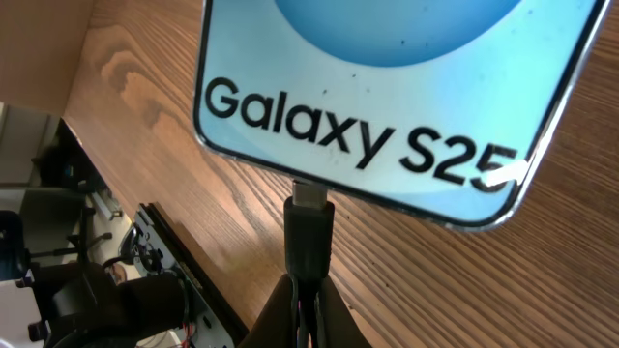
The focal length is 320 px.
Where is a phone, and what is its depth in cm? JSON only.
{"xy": [390, 98], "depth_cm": 5.8}
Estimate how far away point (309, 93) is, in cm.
6.2
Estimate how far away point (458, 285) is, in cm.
22.3
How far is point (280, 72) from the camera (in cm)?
6.3
